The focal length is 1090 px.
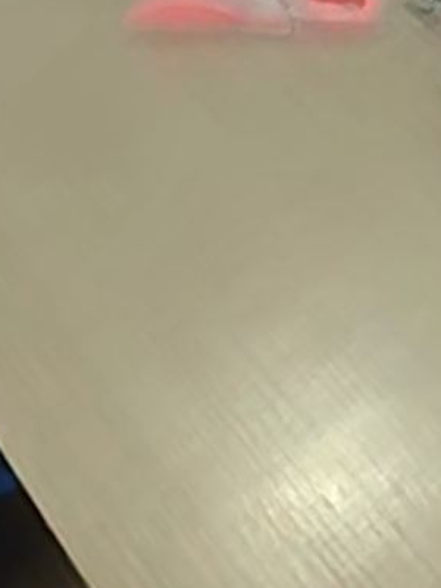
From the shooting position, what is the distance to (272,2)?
1.106ft

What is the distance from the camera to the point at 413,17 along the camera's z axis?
1.128 feet

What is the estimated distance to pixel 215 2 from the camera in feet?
1.108

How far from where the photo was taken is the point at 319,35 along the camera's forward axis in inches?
13.34

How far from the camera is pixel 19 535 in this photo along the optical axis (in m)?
0.543

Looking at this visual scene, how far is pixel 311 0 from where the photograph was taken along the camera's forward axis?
339 millimetres

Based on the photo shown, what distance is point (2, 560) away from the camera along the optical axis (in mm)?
541
